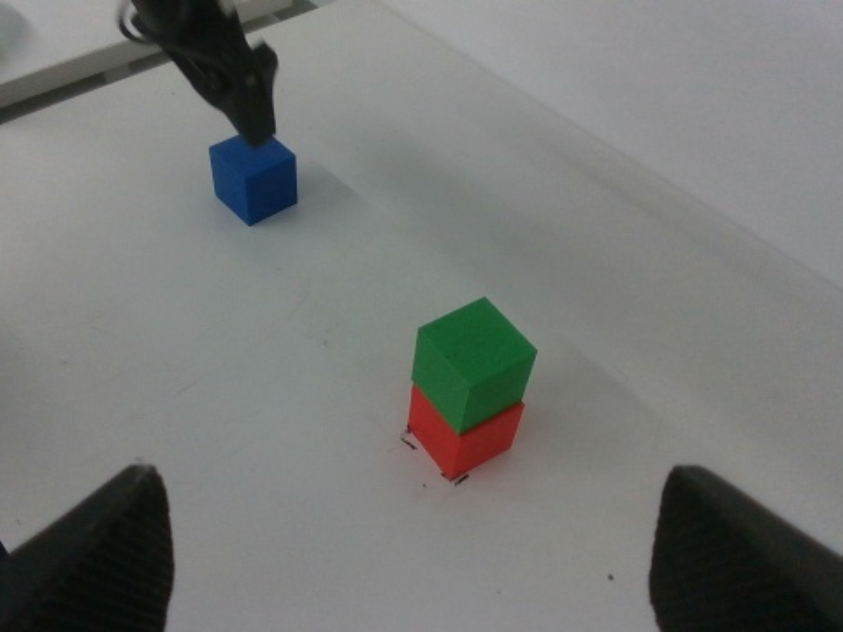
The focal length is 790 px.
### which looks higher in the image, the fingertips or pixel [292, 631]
In the image, the fingertips appear higher than pixel [292, 631].

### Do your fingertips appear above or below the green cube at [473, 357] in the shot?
In the shot, the fingertips are below the green cube at [473, 357].

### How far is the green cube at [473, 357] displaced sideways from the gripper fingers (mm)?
Best guess: 51 millimeters right.

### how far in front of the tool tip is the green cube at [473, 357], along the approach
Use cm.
Roughly 30.8 centimeters.

